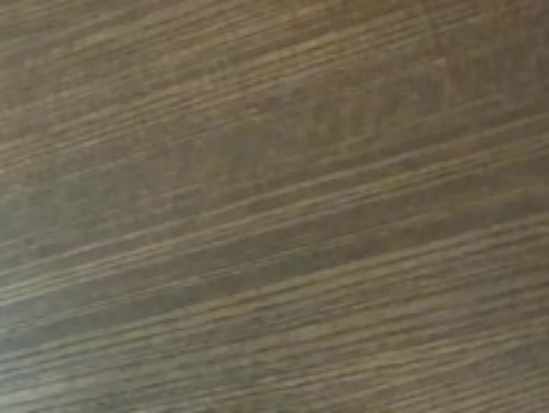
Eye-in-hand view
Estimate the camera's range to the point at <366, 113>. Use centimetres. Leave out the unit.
26.6
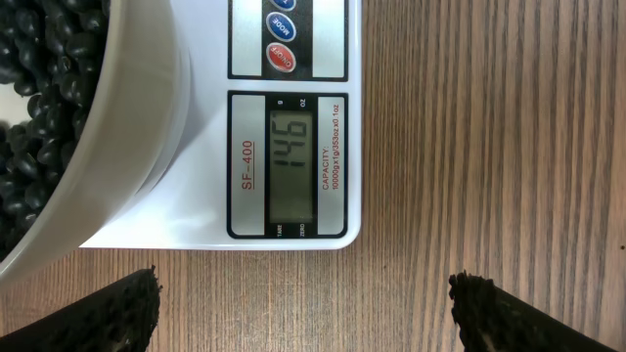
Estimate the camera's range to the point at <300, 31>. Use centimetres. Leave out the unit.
14.8
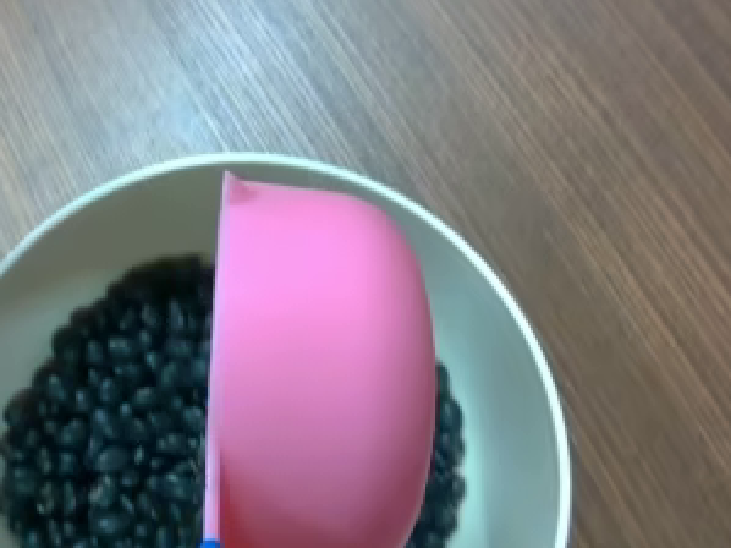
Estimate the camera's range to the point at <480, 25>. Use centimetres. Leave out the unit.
35.2
